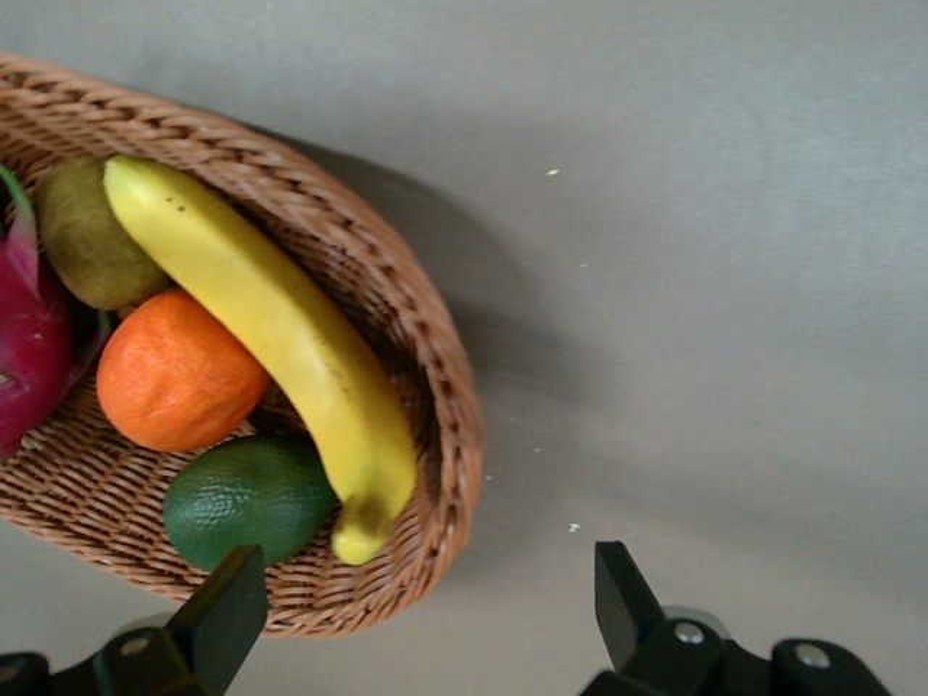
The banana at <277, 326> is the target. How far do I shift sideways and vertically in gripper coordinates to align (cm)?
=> left: 6.4cm, up: 6.2cm
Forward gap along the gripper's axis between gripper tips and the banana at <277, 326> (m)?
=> ~0.066m
